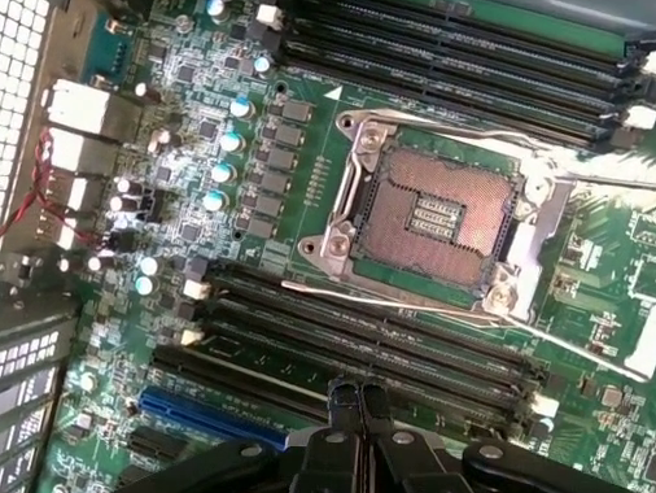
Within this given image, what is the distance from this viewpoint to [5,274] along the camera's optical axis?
20.9cm

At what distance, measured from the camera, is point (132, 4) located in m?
0.211

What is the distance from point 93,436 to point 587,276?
9.22 inches

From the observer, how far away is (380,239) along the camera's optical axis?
8.50 inches

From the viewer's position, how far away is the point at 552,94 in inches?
8.02

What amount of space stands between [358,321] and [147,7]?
16.6 centimetres

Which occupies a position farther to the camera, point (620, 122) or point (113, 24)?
point (113, 24)

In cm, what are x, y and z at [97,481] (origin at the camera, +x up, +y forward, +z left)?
(-11.3, 24.1, 11.1)

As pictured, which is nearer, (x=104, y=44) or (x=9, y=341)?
(x=9, y=341)

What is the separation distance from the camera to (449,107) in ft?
0.681

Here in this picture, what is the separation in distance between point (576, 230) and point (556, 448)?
0.092 m

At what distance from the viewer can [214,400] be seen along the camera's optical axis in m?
0.232

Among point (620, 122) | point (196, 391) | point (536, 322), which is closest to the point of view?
point (620, 122)

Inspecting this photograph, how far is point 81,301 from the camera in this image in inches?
9.31

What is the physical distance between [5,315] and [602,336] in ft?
0.795

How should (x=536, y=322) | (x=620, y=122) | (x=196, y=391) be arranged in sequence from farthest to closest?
(x=196, y=391) > (x=536, y=322) > (x=620, y=122)

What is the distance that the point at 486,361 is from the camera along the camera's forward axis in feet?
0.699

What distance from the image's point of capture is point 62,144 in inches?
8.02

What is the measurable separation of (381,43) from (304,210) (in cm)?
7.7

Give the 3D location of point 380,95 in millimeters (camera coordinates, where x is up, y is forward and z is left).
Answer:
(63, 215, -22)

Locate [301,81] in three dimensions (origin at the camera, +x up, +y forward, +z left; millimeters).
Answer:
(71, 219, 11)

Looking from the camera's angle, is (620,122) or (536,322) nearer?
(620,122)

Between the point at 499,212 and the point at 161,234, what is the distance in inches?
5.80
